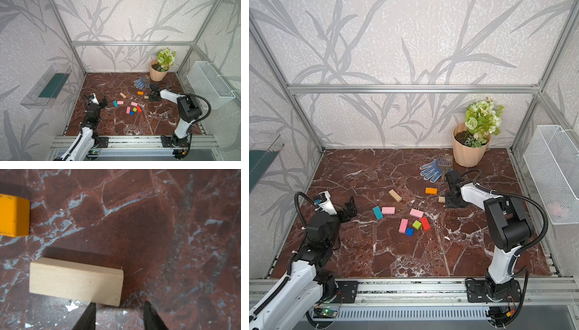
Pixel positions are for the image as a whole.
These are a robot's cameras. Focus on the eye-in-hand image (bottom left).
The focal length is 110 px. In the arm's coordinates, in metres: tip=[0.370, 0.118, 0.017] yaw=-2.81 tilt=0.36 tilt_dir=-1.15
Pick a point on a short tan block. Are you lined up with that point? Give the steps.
Short tan block: at (76, 280)
Spot straight below the gripper: (117, 299)
Gap right in the image ≈ -0.033 m
Gap up in the image ≈ 0.024 m
Image right, in the arm's axes = (cos(yaw), sin(yaw)) = (cos(-2.81), sin(-2.81)) = (-0.946, -0.326)
Image up, in the arm's axes = (-sin(yaw), cos(yaw)) = (0.326, -0.946)
Move = gap right × image right + gap up × image up = -0.033 × (-0.946, -0.326) + 0.024 × (0.326, -0.946) = (0.039, -0.012) m
Target = tip + move = (0.370, 0.118) + (0.039, -0.012) = (0.409, 0.106) m
Length of the move = √(0.039² + (-0.012)²) = 0.041 m
Lined up (within 0.02 m)? 0.041 ≥ 0.02, so no
